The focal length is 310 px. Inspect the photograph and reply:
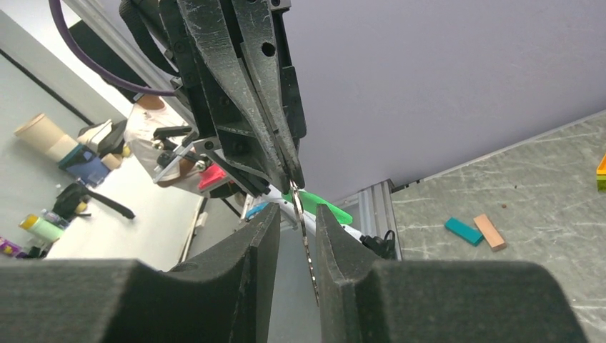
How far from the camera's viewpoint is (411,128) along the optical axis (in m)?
0.737

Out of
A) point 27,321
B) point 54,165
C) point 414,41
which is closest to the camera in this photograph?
point 27,321

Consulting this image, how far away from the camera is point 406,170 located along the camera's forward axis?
82.0 cm

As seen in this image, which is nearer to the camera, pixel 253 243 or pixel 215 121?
pixel 253 243

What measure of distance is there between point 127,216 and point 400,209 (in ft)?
8.007

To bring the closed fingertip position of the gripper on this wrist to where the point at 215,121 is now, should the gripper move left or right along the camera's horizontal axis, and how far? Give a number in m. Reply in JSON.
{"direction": "left", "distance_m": 0.053}

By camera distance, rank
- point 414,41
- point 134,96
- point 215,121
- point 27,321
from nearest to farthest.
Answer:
point 27,321 → point 215,121 → point 414,41 → point 134,96

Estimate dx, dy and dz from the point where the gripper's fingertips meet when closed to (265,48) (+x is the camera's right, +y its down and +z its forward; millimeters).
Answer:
(-19, -88, 26)

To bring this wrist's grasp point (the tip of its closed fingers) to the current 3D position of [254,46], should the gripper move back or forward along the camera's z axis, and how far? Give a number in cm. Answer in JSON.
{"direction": "forward", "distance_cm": 2.1}

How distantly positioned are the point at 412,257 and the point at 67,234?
2371mm

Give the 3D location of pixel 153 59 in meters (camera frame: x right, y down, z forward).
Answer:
(-0.125, -0.089, 0.247)

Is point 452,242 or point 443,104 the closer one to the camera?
point 452,242

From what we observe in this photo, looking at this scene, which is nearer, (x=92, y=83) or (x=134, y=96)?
(x=134, y=96)

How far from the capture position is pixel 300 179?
0.146 metres

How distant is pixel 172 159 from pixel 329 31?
0.611 metres

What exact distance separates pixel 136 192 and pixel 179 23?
2.890m

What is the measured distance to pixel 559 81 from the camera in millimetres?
638

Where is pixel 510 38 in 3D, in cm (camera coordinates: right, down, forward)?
(39.1, -25.4, 59.4)

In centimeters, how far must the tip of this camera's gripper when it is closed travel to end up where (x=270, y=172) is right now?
2.5

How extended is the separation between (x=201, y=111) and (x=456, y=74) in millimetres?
605

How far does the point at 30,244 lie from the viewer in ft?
6.681

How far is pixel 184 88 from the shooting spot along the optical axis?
19.6 centimetres

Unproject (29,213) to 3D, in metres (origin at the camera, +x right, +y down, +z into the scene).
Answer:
(-1.928, 0.298, 2.120)

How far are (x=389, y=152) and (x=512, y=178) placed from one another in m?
0.272

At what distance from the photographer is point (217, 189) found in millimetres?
1519

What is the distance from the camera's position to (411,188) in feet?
2.597

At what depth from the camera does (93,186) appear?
8.010 feet
